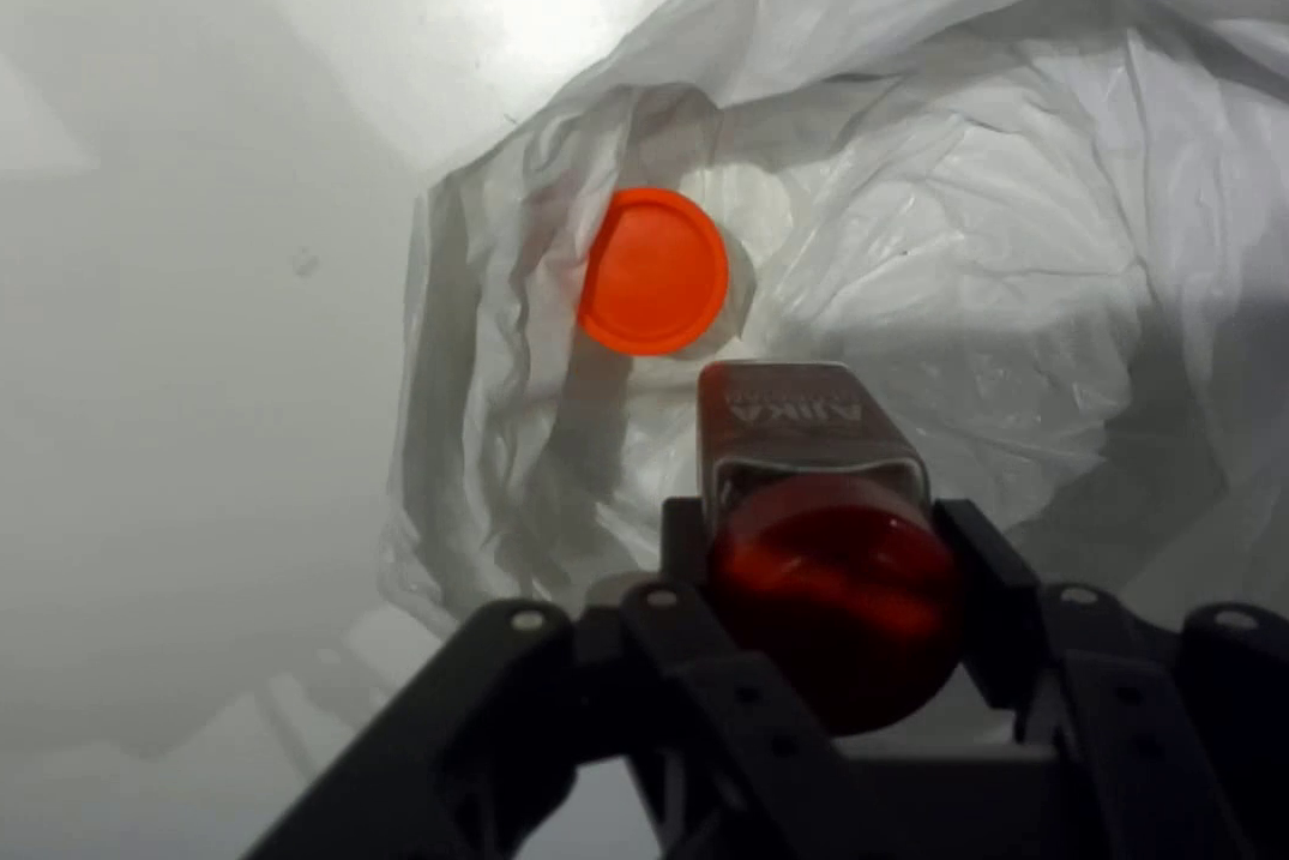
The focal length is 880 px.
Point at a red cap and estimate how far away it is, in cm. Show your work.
Location: (654, 286)
Endpoints: (639, 354), (676, 194)
Apparent size = √((676 - 639)² + (354 - 194)²) = 164 px
Physical size ≈ 4.9 cm
Distance from the camera = focal length · physical size / apparent size = 880 · 4.9 / 164 = 26.3 cm
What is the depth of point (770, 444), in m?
0.17
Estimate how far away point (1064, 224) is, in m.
0.30
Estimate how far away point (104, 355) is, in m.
0.34
